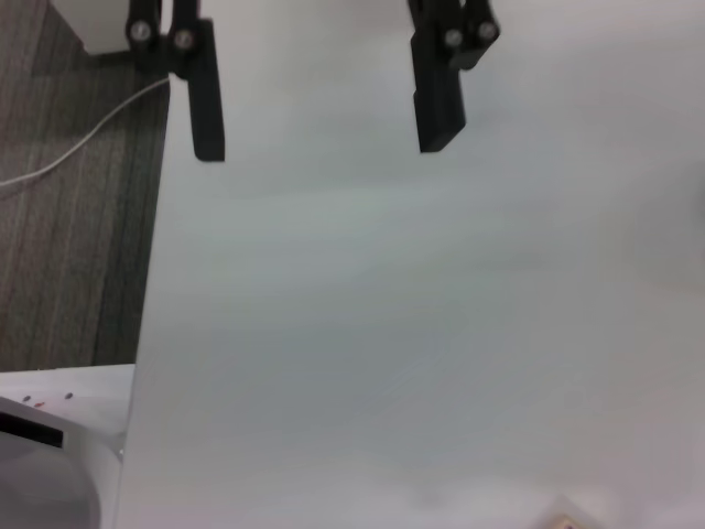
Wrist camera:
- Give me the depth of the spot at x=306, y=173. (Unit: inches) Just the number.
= 12.0
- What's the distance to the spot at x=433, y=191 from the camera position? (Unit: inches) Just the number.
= 11.4
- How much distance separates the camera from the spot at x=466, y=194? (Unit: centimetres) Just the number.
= 28.6
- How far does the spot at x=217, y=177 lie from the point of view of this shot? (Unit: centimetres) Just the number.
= 31.1
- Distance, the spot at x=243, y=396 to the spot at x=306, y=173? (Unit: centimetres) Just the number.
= 10.4
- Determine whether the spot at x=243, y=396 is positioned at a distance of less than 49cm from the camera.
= Yes.
